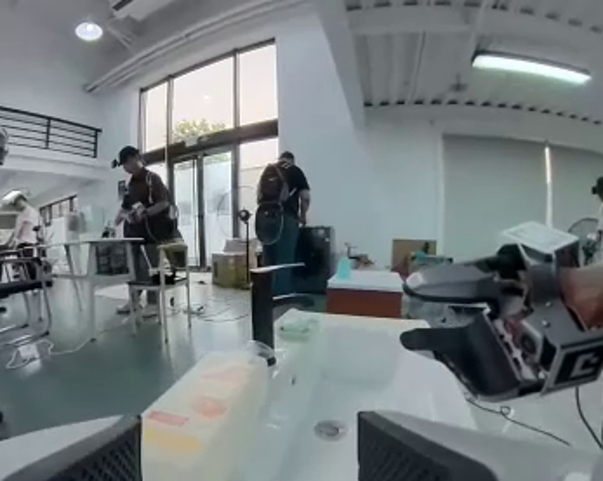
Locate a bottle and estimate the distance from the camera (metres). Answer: (200, 433), 0.2 m
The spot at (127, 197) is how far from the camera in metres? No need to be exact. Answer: The spot at (127, 197) has a depth from the camera of 2.1 m.
